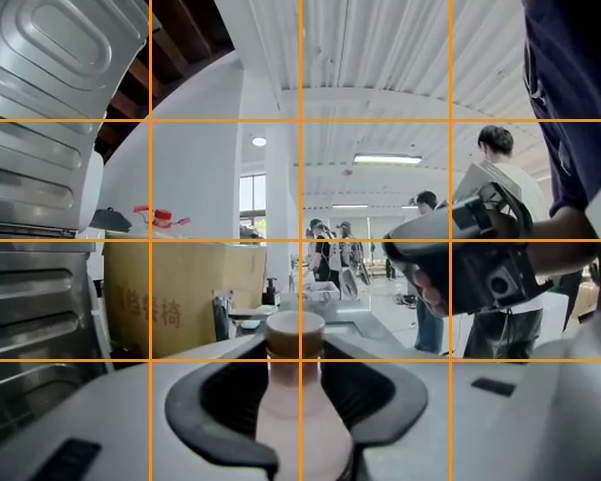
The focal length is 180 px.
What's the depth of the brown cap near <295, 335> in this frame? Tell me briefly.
Roughly 0.091m from the viewpoint.
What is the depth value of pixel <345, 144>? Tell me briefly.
I'd estimate 2.936m.
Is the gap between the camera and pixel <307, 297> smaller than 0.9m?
no
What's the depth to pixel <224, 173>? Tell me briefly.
1.082m from the camera.
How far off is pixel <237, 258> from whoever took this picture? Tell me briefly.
Somewhere near 0.565m.
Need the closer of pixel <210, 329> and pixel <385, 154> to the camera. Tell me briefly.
Pretty sure it's pixel <210, 329>.
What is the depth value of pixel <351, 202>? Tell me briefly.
About 4.638m from the camera.
